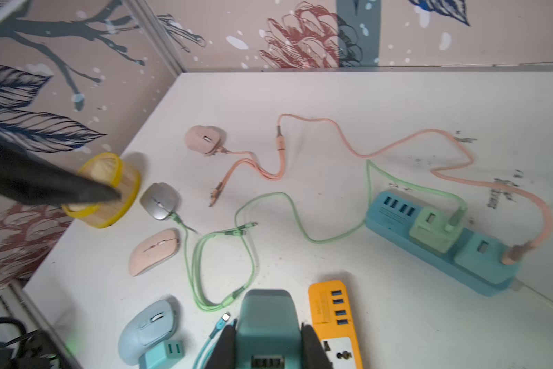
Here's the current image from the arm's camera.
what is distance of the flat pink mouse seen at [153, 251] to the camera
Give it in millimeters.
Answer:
The camera is 443 mm from the flat pink mouse seen at [153, 251].
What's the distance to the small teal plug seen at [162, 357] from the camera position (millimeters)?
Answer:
I'd estimate 325 mm.
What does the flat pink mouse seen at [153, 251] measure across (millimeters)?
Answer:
Somewhere near 54 mm.
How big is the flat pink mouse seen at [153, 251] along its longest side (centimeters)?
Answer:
That's around 11.7 cm.
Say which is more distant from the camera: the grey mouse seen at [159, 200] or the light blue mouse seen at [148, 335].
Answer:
The grey mouse is further away.
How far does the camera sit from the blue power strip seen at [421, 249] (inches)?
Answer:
I'd estimate 11.3 in.
